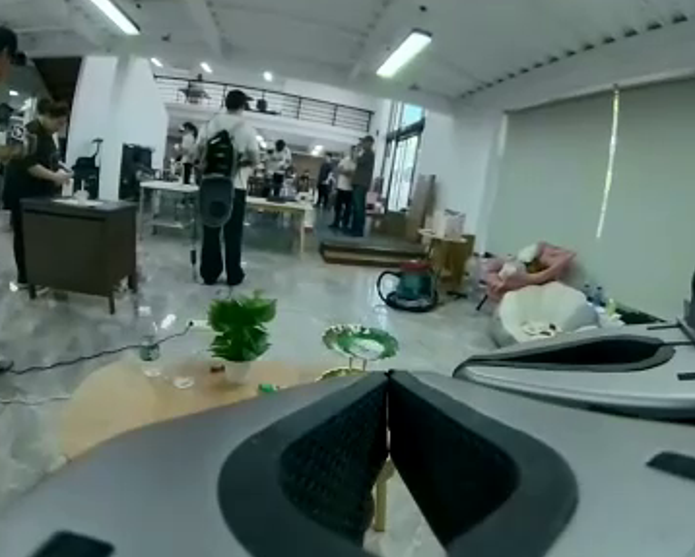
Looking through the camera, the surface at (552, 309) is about 2.24 m away.
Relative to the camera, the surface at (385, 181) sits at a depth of 5.29 m.
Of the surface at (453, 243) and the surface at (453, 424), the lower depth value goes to the surface at (453, 424).
